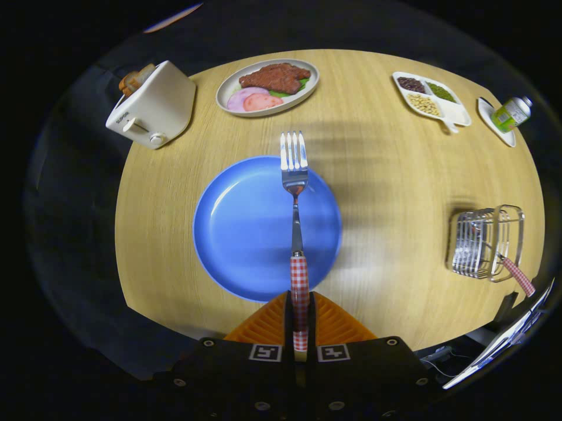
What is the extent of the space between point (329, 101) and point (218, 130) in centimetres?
20.2

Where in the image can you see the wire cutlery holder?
(487, 240)

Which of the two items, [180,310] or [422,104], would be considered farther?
[180,310]

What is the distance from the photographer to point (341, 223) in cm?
20.7

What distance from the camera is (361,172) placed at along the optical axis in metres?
0.236

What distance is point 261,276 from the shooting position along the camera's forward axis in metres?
0.241

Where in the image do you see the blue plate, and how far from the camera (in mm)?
[241, 234], 257 mm

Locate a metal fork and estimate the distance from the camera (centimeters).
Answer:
[295,175], 14.7 centimeters

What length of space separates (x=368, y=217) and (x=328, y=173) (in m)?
0.085

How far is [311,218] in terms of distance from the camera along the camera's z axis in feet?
0.769

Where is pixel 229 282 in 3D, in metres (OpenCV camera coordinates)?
(-0.074, 0.112, 0.240)

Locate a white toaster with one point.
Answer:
[153, 105]

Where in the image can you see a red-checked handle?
[518,276]

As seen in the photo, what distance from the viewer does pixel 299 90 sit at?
27.5 centimetres

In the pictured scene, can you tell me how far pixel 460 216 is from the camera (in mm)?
167

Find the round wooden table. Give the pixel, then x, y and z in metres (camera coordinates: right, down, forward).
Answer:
(391, 175), at (0.147, -0.057, 0.225)

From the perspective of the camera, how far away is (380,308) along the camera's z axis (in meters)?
0.201

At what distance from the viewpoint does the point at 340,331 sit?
3.00 inches

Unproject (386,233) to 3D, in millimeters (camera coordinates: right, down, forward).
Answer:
(133, 32, 216)

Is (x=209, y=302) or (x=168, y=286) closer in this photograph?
(x=209, y=302)

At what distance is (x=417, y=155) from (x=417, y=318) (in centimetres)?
27.9

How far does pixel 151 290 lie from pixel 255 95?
0.480 meters
